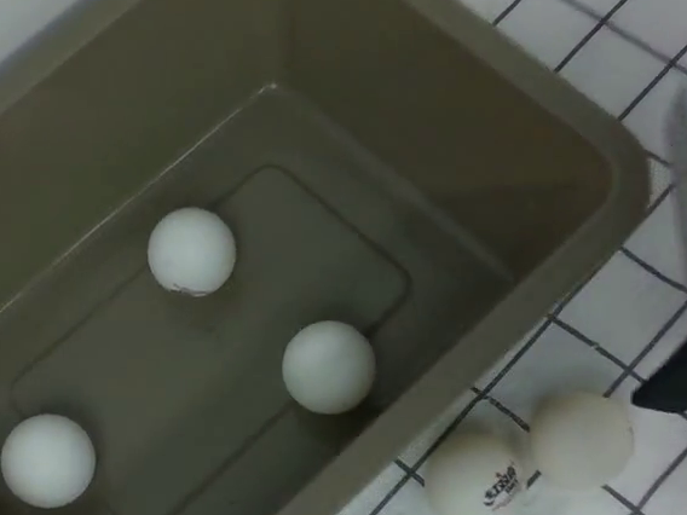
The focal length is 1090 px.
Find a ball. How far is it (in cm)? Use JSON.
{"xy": [45, 455], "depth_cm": 45.1}
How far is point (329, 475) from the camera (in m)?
0.38
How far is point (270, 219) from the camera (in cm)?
51.6
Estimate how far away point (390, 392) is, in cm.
47.8
